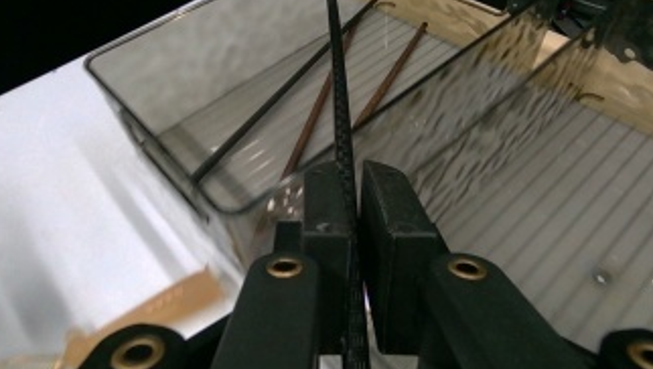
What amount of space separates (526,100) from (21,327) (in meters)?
0.290

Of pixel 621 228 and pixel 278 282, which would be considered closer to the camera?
pixel 278 282

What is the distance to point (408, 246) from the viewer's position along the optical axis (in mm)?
73

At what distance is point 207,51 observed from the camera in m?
0.298

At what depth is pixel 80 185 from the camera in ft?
0.941

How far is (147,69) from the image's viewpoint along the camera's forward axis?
0.898ft

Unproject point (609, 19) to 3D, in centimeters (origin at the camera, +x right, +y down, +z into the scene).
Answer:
(16.2, -9.5, 25.5)

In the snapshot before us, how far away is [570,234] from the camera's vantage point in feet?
0.799

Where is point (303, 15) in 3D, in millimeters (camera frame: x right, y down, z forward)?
(-19, -133, 340)

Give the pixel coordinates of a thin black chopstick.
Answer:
(339, 74)

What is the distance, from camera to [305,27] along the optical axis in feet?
1.143

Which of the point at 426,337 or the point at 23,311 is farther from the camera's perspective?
the point at 23,311

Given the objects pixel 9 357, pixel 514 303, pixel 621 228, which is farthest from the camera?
pixel 621 228

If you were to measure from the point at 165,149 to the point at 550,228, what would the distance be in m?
0.205

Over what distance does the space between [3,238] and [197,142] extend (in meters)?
0.133

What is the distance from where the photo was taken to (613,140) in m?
0.282

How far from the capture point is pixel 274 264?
0.070m

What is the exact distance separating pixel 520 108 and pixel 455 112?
0.043m
